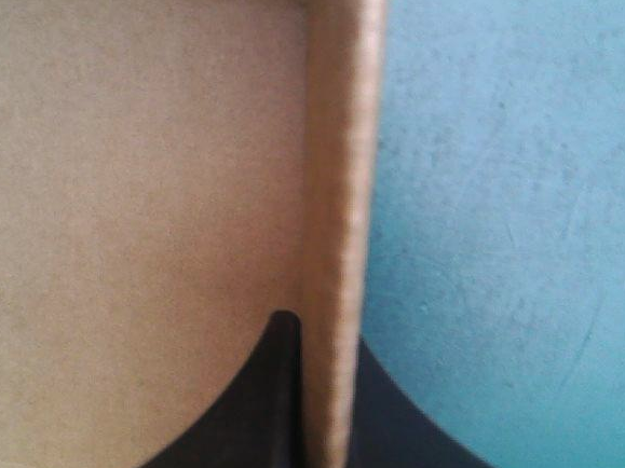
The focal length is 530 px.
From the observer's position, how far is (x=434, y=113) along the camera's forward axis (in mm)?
222

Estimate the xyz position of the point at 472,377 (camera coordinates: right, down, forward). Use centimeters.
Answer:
(6.7, 6.0, 22.9)

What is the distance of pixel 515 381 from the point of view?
0.748 ft

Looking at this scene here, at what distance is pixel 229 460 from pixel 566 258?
194 millimetres

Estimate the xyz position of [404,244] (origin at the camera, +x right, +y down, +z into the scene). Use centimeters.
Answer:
(3.9, 0.4, 22.7)

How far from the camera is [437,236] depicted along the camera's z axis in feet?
0.740

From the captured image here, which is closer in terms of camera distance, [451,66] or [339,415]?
[339,415]

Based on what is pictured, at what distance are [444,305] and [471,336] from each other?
17 mm

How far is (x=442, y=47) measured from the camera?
22.0 cm

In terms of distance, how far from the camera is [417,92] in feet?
0.727

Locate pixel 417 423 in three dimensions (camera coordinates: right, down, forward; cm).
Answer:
(1.5, 2.7, 7.8)

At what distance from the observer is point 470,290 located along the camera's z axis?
0.226m

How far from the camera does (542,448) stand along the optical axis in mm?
230

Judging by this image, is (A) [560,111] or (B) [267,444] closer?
(B) [267,444]

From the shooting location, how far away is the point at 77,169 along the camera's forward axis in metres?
0.183

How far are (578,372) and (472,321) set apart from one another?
0.047 meters

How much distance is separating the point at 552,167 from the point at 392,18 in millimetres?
90

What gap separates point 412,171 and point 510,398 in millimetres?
103

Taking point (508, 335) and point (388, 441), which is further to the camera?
point (508, 335)

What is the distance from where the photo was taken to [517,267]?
22.4cm

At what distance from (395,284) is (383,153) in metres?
0.056
